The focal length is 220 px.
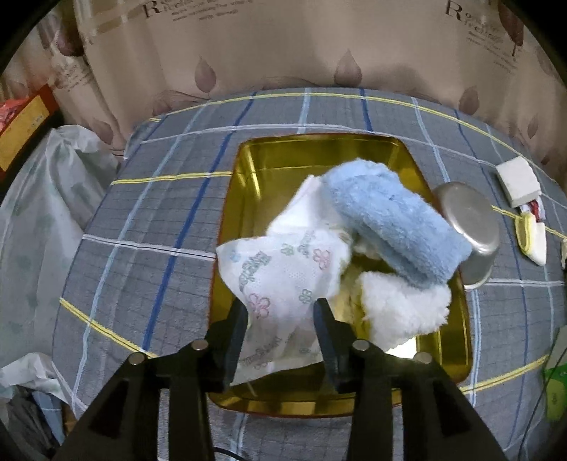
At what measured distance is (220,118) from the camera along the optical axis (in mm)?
329

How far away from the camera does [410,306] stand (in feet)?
0.359

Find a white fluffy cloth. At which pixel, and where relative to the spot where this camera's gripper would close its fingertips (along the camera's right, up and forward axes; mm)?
[400,308], offset (72, -3, -20)

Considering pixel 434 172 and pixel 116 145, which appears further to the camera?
pixel 116 145

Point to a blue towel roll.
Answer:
[393,227]

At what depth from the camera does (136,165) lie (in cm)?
30.7

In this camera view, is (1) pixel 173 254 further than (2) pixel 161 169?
No

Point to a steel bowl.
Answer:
(467, 227)

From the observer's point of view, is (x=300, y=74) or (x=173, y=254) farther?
(x=300, y=74)

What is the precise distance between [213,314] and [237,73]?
1.437ft

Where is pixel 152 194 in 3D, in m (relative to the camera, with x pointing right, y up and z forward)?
(-0.177, 0.070, 0.261)

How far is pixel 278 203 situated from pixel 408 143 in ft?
0.725

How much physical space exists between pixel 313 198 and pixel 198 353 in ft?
0.465

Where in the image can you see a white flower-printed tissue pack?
[283,277]

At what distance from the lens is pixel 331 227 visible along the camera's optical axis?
15.7cm

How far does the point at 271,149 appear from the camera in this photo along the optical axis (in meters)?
0.219

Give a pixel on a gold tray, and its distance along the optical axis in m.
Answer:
(319, 152), 0.222 m

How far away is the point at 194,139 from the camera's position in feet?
1.012

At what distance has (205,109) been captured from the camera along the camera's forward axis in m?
0.359

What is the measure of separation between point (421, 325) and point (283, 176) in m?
0.201

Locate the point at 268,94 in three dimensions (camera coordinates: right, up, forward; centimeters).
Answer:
(-2.2, 28.7, 34.6)

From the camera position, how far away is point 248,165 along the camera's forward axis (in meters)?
0.224
